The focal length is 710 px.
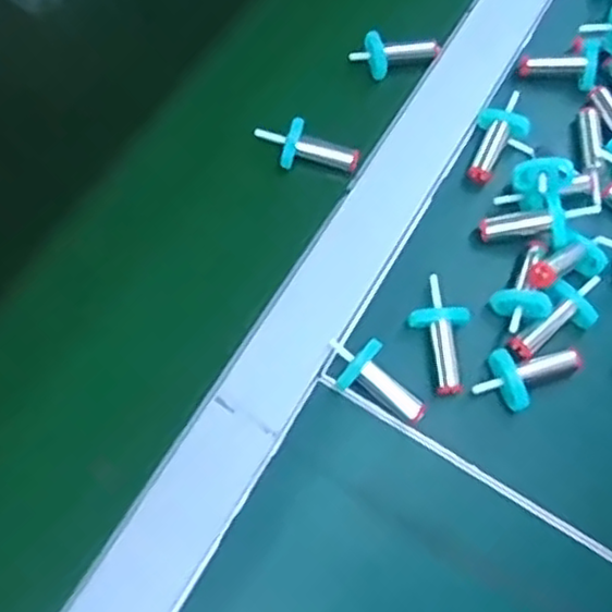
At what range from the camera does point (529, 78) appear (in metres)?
0.452

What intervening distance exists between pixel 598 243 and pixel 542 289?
1.81 inches

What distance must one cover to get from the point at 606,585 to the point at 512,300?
0.475 ft

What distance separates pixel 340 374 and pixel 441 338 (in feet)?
0.186

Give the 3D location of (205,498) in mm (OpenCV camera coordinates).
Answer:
(-51, 96, 369)

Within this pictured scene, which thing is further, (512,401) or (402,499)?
(402,499)

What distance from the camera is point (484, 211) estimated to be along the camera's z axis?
42.4 cm

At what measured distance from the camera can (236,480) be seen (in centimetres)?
37.0

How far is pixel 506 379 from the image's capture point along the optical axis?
0.375m

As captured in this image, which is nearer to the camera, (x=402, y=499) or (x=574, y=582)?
(x=574, y=582)

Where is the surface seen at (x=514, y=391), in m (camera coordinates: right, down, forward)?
(0.107, 0.043, 0.372)

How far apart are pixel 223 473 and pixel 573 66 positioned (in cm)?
32.2

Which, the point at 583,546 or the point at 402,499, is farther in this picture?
the point at 402,499

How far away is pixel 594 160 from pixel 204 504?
29.6 cm

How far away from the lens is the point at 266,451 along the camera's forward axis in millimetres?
372

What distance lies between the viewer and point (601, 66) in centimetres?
45.2

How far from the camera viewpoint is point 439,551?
41.2cm

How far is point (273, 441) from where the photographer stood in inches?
14.67

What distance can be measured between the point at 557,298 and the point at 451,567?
0.161 metres

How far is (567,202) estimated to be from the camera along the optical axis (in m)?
0.420

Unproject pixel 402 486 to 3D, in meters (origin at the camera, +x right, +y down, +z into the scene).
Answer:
(0.055, 0.102, 0.420)
